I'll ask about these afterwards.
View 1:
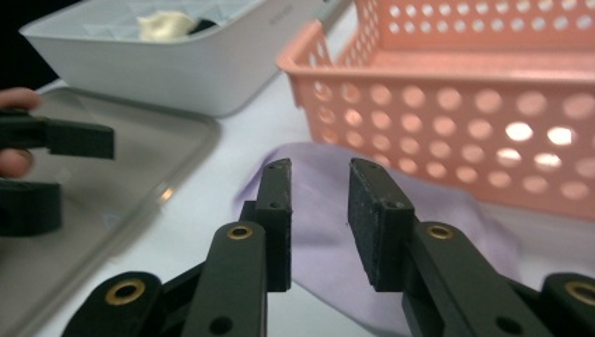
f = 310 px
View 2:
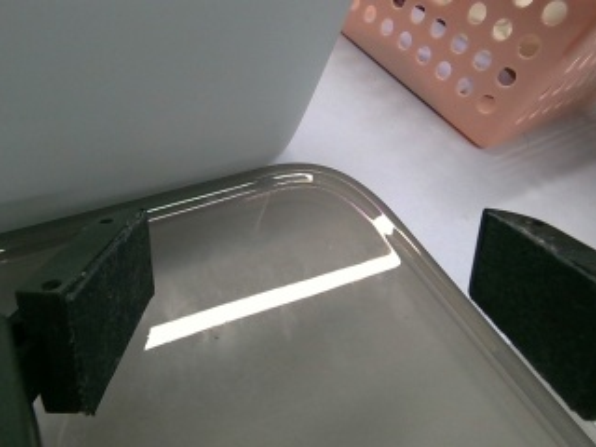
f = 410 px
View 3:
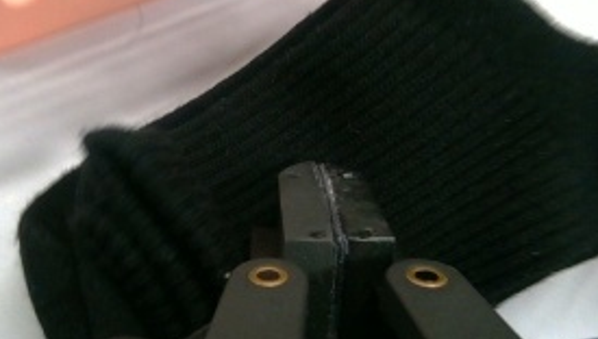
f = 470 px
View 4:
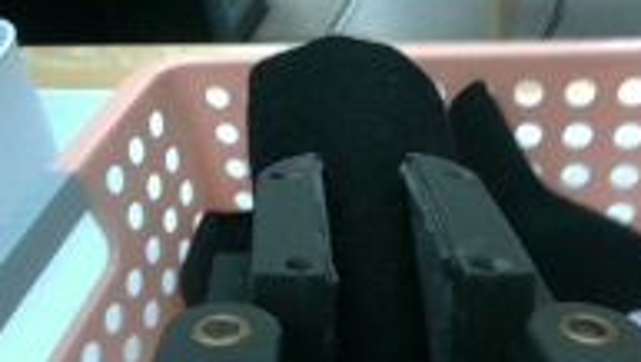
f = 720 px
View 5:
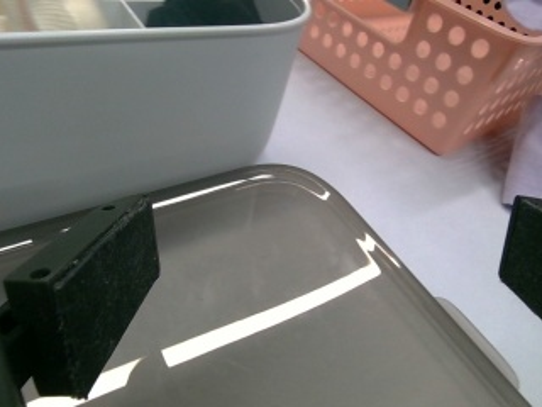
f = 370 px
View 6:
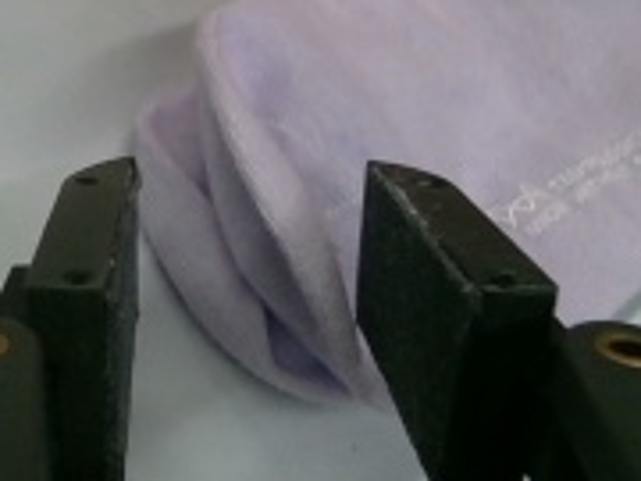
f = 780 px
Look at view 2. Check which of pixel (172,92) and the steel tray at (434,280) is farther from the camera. the steel tray at (434,280)
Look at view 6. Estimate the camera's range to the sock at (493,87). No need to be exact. ~16 centimetres
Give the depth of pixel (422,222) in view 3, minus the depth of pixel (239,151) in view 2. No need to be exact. -4 centimetres
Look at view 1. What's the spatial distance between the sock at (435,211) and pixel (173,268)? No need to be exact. ~15 centimetres
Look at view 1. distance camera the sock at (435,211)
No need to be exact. ~16 centimetres
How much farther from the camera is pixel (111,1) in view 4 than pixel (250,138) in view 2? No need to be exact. 123 centimetres
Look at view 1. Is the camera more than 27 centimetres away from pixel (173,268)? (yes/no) no
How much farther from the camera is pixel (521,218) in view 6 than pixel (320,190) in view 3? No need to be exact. 6 centimetres
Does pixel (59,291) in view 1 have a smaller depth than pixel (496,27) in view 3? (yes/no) no
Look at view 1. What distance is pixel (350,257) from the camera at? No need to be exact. ~16 centimetres
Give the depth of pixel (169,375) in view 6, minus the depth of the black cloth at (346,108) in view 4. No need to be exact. -3 centimetres
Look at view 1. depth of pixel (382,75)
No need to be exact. ~14 centimetres
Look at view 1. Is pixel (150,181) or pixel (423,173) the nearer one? pixel (423,173)
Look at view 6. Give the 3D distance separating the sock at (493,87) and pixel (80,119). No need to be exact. ~8 centimetres
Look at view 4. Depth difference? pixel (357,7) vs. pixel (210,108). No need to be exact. ~159 centimetres
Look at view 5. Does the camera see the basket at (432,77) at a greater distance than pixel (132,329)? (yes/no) yes
